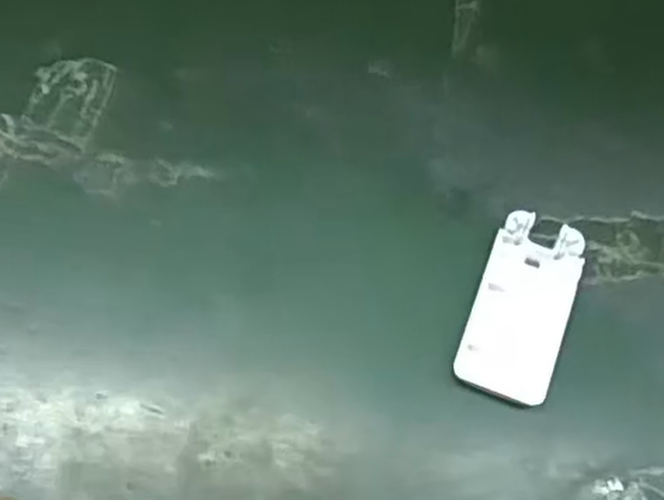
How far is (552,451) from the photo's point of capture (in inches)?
15.11

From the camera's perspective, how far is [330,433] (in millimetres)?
385

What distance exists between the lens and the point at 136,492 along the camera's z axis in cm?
38.1

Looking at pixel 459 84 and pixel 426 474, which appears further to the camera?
pixel 459 84

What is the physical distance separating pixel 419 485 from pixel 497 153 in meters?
0.183

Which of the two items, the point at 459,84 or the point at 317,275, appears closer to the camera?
the point at 317,275

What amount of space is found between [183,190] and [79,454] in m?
0.144

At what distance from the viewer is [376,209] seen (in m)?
0.422

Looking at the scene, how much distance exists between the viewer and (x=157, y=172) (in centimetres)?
43.4

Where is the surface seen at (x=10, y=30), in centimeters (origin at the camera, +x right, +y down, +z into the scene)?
(-18.7, -12.8, 46.2)

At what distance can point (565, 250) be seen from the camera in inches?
16.11

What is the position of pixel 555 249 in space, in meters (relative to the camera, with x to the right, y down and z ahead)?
(0.116, 0.000, 0.411)

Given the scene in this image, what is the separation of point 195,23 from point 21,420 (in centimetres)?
24.0

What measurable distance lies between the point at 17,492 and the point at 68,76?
227 mm

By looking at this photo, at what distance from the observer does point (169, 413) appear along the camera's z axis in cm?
38.6

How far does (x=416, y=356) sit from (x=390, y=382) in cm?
1.8

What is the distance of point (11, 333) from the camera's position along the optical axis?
40.3 centimetres

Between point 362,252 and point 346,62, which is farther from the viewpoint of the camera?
point 346,62

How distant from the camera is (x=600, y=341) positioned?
0.401m

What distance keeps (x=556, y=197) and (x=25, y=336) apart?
0.940 ft

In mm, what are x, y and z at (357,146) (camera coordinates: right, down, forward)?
(14, -57, 439)
